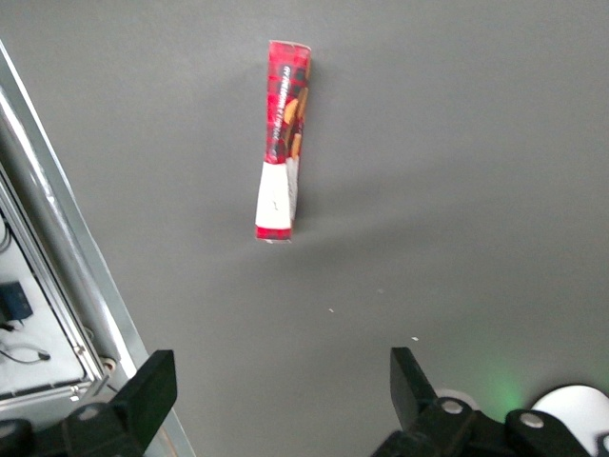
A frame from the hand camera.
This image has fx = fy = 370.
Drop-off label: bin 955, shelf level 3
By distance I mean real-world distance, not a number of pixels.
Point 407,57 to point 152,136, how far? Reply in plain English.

About 34.2 cm apart.

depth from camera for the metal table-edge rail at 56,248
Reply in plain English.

The depth is 52.9 cm.

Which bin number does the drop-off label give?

The drop-off label gives bin 955.

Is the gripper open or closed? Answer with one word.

Open

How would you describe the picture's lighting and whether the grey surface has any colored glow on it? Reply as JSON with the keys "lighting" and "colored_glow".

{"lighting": "soft and somewhat dim, with faint shadows", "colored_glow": "green, near the lower right"}

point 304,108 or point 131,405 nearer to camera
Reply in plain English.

Point 131,405 is the nearer one.

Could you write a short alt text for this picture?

A slim red and white snack package lies on a plain grey surface, with black gripper fingers at the bottom and a metal frame on the left.

